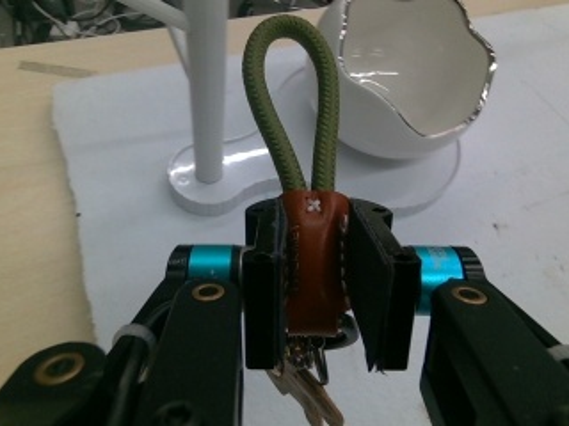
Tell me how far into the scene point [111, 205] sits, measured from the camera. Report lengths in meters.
0.271 m

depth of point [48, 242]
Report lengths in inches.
10.5 in

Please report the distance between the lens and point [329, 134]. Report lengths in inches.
4.2 in

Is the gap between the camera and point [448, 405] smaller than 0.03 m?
nope

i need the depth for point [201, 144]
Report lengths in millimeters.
246 mm

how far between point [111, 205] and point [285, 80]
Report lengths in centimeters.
18.4 cm

